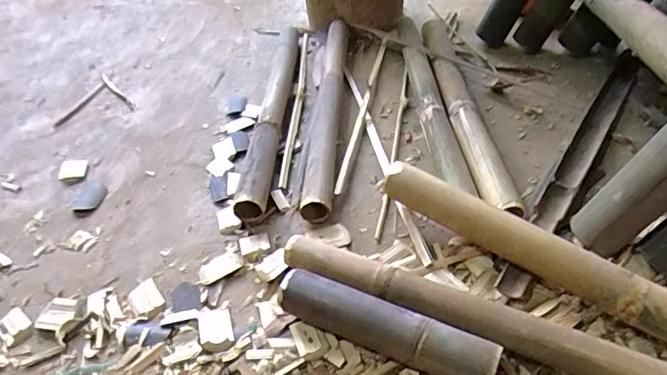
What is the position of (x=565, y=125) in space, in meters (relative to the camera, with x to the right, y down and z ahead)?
(0.421, -0.113, 0.884)

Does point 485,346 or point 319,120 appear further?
point 319,120

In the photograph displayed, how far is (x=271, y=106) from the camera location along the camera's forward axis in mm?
934

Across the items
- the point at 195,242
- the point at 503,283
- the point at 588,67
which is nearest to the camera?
the point at 503,283

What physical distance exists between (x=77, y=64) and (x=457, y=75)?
36.89 inches

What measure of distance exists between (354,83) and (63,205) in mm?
599

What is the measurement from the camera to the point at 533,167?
0.823 m

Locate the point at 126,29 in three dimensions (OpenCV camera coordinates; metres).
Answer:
(-0.584, -0.445, 1.369)

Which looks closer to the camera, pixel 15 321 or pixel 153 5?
pixel 15 321

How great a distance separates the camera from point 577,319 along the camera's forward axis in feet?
1.939

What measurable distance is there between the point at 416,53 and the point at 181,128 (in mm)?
508

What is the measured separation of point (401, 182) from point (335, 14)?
0.639 m

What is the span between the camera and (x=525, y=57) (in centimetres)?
108.1

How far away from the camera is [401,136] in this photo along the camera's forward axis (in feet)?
2.966

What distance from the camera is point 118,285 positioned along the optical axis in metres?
0.697

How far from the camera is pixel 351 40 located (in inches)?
46.55

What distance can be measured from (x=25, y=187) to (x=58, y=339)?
1.230ft

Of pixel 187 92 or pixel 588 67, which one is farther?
pixel 187 92

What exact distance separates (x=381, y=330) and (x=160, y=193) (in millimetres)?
478

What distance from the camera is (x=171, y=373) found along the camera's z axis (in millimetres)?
592

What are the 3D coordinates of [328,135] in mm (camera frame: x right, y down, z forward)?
(-9, -92, 860)

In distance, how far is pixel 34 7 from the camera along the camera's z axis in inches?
58.34

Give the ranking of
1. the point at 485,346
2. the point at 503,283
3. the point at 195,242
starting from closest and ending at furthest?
the point at 485,346 < the point at 503,283 < the point at 195,242
